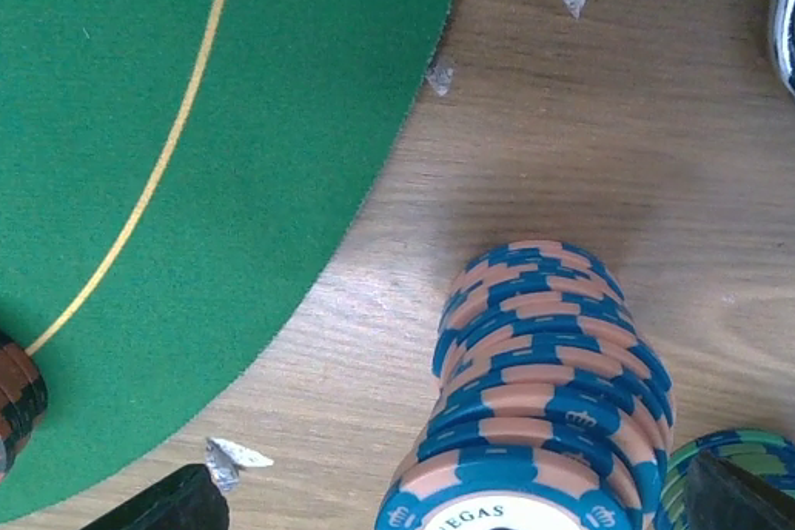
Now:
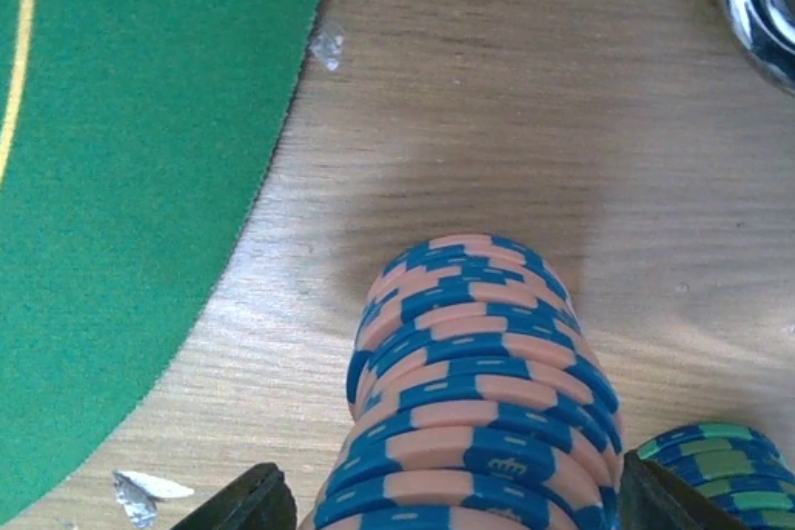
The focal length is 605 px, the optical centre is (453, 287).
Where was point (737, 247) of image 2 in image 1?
[777, 265]
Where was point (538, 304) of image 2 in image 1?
[604, 297]
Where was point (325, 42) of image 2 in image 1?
[439, 72]
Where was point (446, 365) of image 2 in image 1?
[529, 338]
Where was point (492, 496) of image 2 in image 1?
[567, 442]
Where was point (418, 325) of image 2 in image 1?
[503, 308]
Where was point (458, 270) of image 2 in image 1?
[535, 267]
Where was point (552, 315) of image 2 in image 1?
[615, 307]
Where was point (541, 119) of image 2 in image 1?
[612, 144]
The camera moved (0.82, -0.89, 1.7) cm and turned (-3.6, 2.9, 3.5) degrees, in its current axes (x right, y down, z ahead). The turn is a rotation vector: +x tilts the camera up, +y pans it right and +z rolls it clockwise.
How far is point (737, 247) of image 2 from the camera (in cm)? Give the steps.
Same point in image 1: (777, 265)
Lens distortion: small
Without the rotation = (777, 265) rotated by (3.6, -2.9, -3.5) degrees = (737, 209)
Disparity in y = 209 − 247 = -38 px
Pixels from centre = 209 − 287 = -78 px
Depth = (focal length × move down − pixels from centre × move ahead) ÷ disparity = (605 × (-0.89) − (-78) × 1.7) ÷ (-38) = (-538.45 − (-132.6)) ÷ (-38) = -405.85 ÷ (-38) = 10.7 cm
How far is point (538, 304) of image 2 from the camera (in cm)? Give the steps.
Same point in image 1: (604, 297)
Lens distortion: small
Without the rotation = (604, 297) rotated by (3.6, -2.9, -3.5) degrees = (571, 251)
Disparity in y = 251 − 304 = -53 px
Pixels from centre = 251 − 287 = -36 px
Depth = (focal length × move down − pixels from centre × move ahead) ÷ disparity = (605 × (-0.89) − (-36) × 1.7) ÷ (-53) = (-538.45 − (-61.2)) ÷ (-53) = -477.25 ÷ (-53) = 9.0 cm
